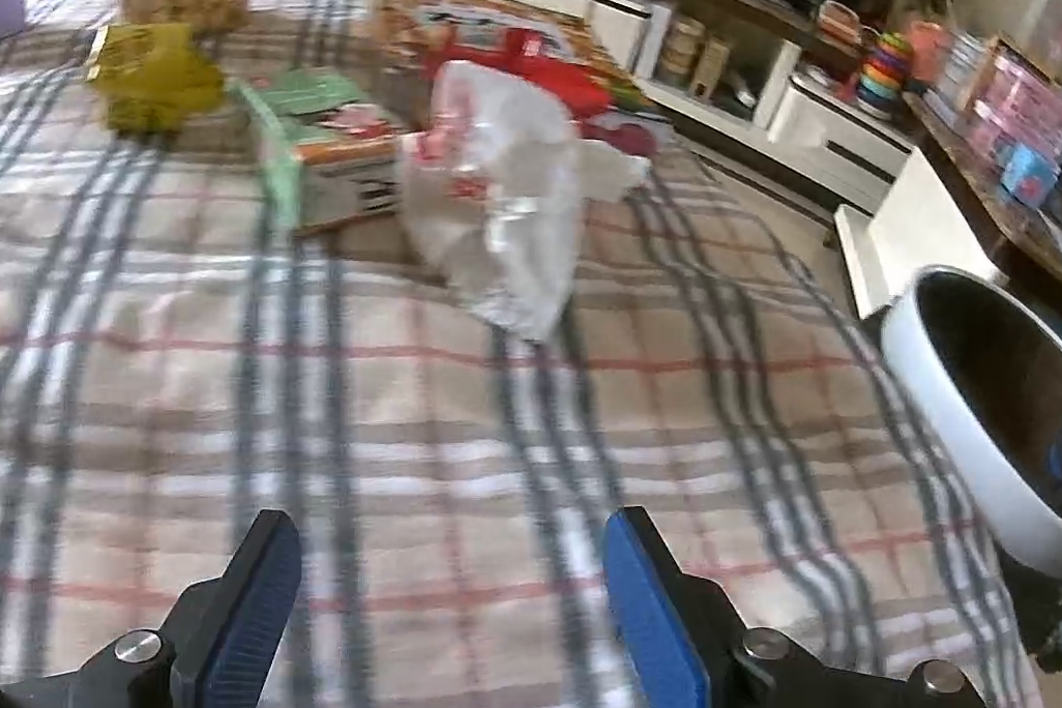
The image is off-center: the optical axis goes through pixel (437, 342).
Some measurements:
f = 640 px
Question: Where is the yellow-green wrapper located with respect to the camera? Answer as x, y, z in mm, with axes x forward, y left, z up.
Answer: [240, 136, 127]

